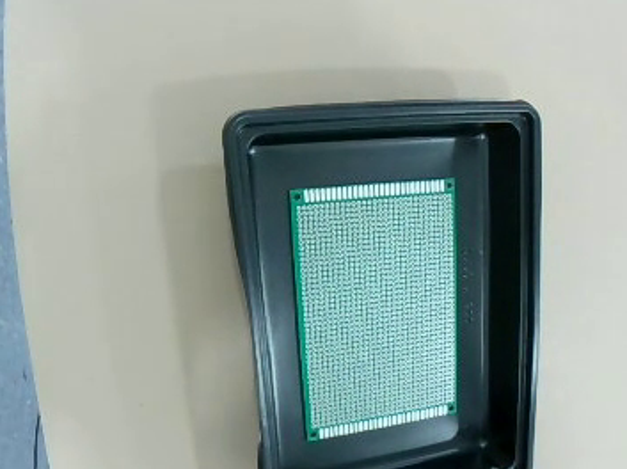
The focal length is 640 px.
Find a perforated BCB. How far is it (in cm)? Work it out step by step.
Pixel: (379, 310)
Edge pixels: (371, 184), (385, 427)
Apparent size = sqrt((385 - 371)^2 + (427 - 184)^2) = 243 px
Real size ≈ 11.9 cm
Distance = focal length * real size / apparent size = 640 * 11.9 / 243 = 31.3 cm
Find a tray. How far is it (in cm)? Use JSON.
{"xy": [510, 288], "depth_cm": 29.0}
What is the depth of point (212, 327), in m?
0.280
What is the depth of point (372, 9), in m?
0.267
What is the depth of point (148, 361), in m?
0.275
